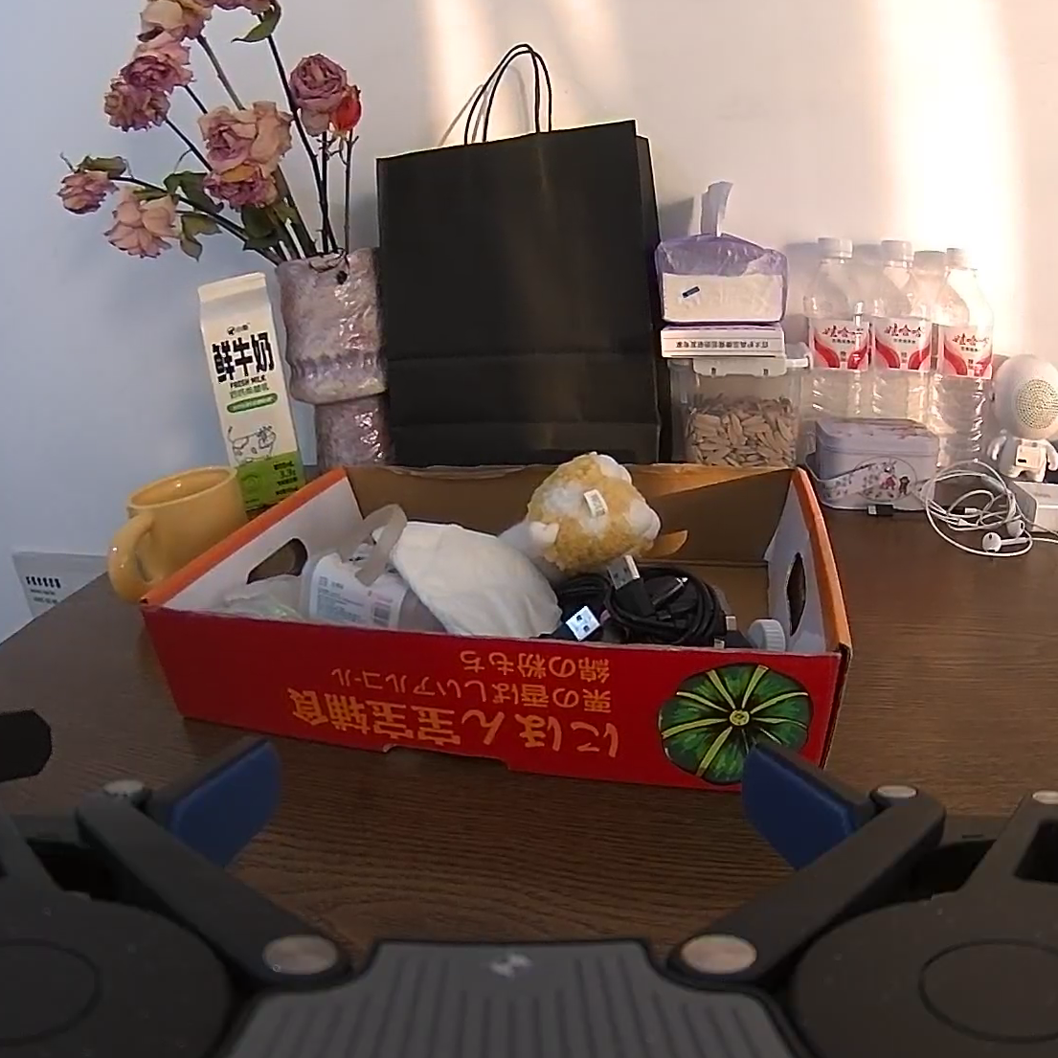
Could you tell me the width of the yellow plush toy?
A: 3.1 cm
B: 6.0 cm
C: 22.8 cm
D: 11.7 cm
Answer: B
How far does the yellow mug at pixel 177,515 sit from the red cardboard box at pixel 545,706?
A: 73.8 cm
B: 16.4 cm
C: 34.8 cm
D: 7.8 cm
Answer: C
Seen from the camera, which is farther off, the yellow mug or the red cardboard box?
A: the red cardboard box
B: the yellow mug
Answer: B
